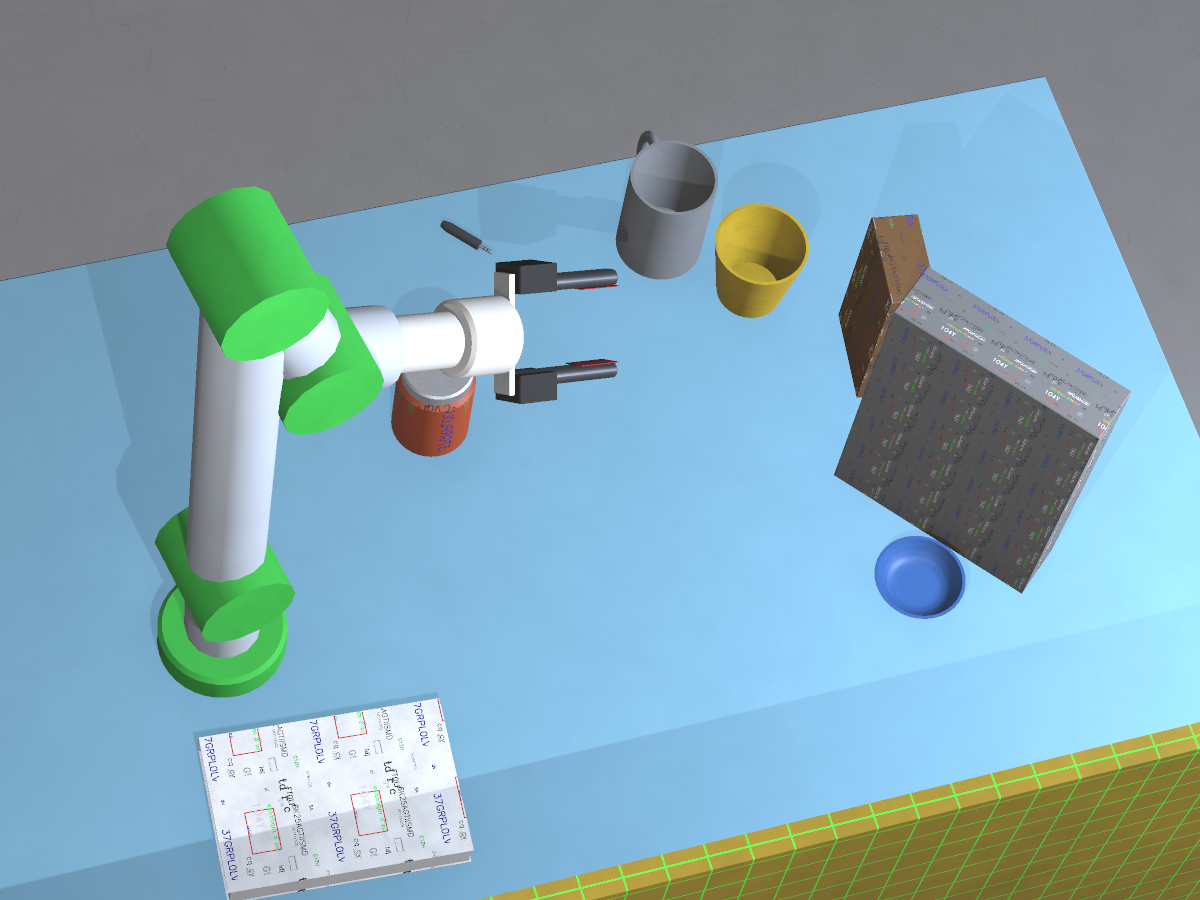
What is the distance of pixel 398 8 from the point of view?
4129 mm

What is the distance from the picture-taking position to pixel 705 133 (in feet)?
13.429

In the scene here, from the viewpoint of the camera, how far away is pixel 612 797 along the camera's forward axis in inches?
118.24

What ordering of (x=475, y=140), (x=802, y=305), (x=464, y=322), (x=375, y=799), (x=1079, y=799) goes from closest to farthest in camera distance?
(x=1079, y=799) → (x=464, y=322) → (x=375, y=799) → (x=802, y=305) → (x=475, y=140)

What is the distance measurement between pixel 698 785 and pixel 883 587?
0.260m

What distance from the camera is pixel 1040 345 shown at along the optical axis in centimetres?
292.4

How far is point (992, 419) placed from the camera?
9.707 feet

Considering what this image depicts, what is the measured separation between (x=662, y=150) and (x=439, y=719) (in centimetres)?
59.0

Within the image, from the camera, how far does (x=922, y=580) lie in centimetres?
313.6

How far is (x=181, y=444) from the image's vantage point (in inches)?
122.85

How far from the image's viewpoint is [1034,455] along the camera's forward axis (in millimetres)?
2962

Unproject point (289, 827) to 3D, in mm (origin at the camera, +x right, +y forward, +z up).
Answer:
(-264, 2928, -320)

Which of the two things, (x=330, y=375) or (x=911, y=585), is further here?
(x=911, y=585)

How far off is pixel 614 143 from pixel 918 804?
1.727 meters

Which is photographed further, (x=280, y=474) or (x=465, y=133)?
(x=465, y=133)

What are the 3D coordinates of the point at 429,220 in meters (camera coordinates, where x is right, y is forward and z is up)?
(-0.161, 3.264, 0.217)

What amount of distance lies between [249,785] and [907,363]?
2.198 feet
